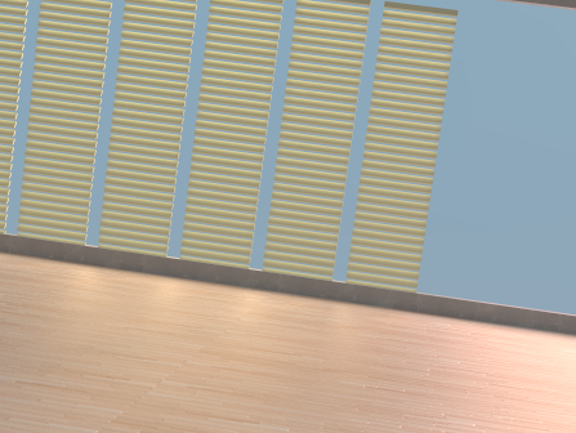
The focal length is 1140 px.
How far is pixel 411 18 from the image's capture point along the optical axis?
847 cm

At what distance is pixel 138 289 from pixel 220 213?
123 centimetres

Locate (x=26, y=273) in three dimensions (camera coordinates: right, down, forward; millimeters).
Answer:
(-1756, 388, 7707)

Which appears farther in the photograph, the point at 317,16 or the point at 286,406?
the point at 317,16

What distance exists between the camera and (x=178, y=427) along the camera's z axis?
3987mm

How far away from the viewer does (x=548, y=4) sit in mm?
8340

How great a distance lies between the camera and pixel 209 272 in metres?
8.67

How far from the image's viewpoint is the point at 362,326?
7.28 metres

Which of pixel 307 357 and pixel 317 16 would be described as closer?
pixel 307 357

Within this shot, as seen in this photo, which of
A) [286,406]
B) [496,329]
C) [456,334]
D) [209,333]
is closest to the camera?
[286,406]

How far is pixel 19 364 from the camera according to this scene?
4.72m

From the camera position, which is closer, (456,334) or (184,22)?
(456,334)

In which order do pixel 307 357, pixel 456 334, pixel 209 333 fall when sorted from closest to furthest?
pixel 307 357, pixel 209 333, pixel 456 334

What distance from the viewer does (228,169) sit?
8677 mm

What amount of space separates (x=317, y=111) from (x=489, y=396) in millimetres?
3667

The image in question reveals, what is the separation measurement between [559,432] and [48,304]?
3.05 meters

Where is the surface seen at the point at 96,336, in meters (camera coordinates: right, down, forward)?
(-0.94, 0.59, 5.61)

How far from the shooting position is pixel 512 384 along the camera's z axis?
5.81 m

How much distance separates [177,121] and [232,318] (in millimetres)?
2311

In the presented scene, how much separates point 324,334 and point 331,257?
6.30ft

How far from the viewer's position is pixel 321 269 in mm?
8612

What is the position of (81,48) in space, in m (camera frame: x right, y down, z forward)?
(-1.54, -1.25, 8.75)

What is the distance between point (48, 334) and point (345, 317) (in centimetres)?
262
